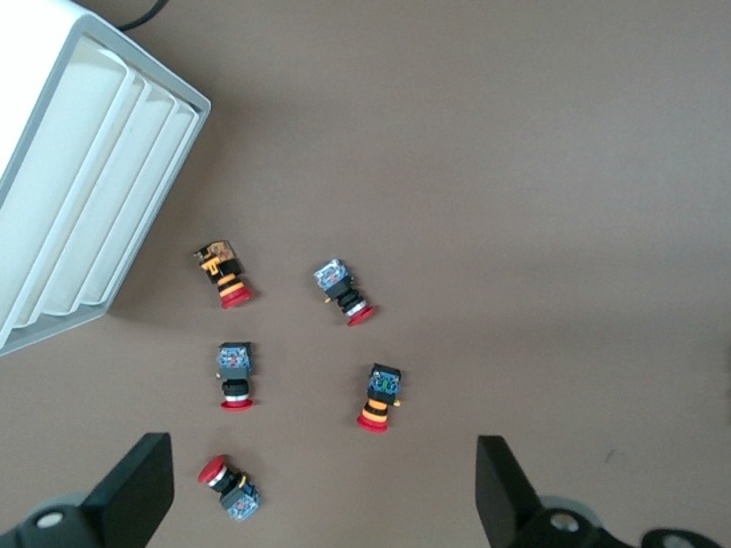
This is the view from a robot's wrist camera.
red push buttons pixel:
(378, 399)
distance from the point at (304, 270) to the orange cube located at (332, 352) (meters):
Not in frame.
